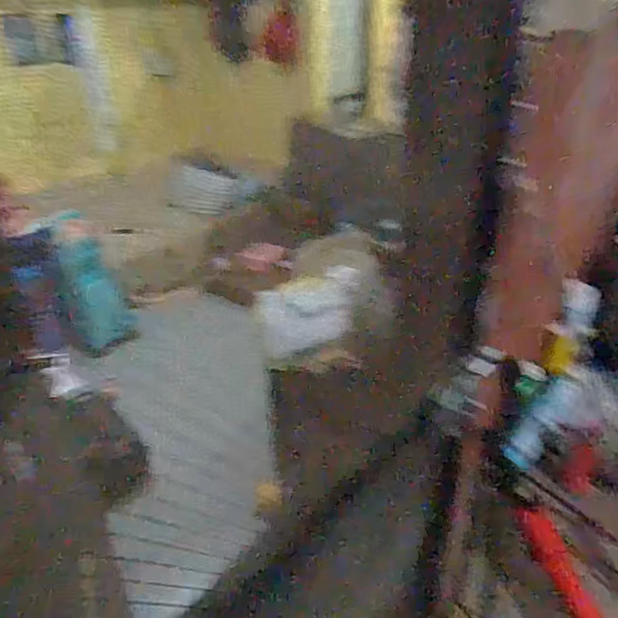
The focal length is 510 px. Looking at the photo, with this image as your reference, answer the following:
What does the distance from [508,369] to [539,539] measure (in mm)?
387

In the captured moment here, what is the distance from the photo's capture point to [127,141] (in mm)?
500

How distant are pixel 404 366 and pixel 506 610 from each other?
730 mm

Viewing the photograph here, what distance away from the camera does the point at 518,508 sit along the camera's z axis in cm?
116.3

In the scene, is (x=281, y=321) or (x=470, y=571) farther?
(x=470, y=571)

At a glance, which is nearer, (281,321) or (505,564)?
(281,321)

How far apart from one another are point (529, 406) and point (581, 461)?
15.1cm

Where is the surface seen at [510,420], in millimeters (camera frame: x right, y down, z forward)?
(455, 252, 1158)

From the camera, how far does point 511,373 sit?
117.2 centimetres

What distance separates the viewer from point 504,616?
130.8 centimetres

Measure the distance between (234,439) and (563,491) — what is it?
0.717 m

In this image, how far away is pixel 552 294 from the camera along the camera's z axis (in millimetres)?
1285

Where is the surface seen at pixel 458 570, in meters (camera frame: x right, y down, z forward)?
(0.402, 0.701, 1.372)

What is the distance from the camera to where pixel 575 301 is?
125.7 centimetres

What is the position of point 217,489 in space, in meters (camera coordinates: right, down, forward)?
(-0.171, 0.338, 0.957)

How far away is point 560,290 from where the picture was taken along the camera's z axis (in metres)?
1.272

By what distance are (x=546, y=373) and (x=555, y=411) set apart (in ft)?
0.278

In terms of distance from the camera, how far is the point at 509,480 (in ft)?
3.782

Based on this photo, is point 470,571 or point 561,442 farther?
point 470,571

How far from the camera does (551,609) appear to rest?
4.147ft
